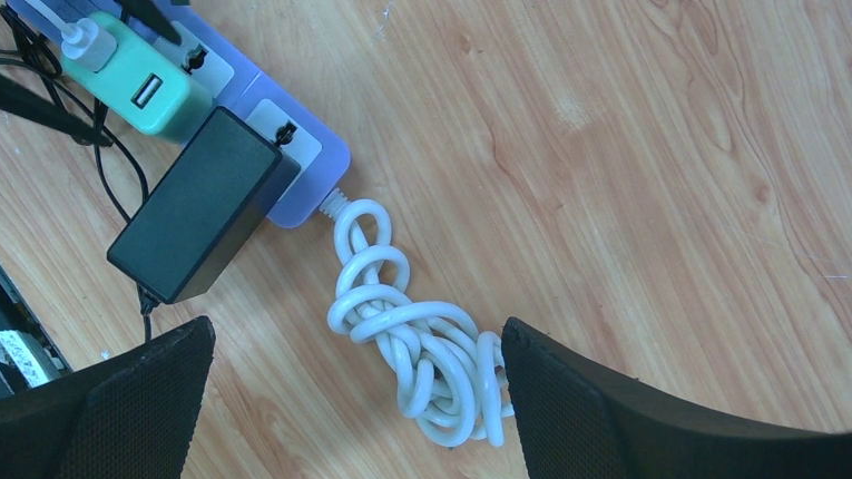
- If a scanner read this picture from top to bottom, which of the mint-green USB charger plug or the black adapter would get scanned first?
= the mint-green USB charger plug
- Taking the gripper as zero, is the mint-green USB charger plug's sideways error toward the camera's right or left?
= left
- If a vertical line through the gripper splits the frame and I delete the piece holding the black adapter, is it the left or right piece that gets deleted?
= left
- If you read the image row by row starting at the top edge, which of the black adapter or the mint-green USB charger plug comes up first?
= the mint-green USB charger plug
